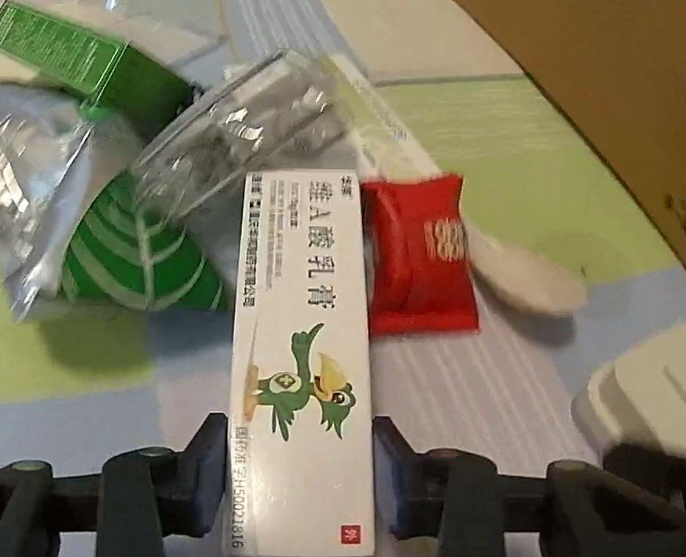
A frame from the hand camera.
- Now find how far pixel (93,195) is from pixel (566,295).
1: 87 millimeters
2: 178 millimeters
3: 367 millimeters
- 2
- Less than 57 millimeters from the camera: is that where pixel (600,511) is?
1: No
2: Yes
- 1
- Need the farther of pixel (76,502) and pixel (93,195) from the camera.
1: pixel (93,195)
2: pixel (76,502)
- 1
